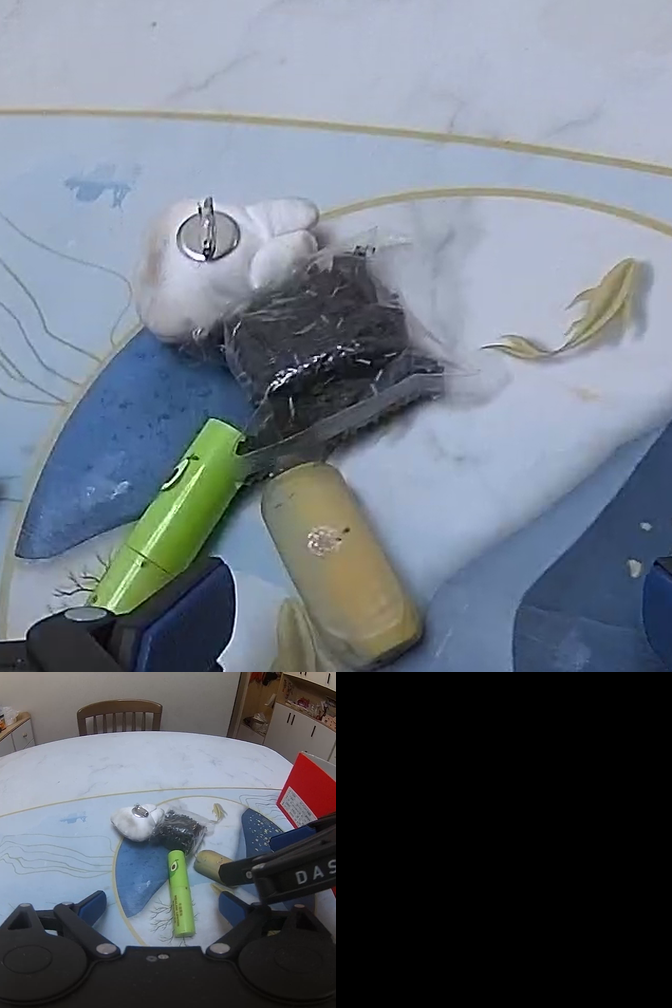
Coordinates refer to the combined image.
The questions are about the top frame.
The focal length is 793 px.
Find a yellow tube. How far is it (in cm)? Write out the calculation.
Position in the image: (340, 564)
Endpoints: (293, 586), (383, 545)
Apparent size = sqrt((383 - 293)^2 + (586 - 545)^2) = 99 px
Actual size: about 2.3 cm
Depth = focal length * actual size / apparent size = 793 * 2.3 / 99 = 18.4 cm
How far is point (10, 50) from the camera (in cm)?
35.0
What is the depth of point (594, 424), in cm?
20.2
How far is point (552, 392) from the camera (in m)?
0.208
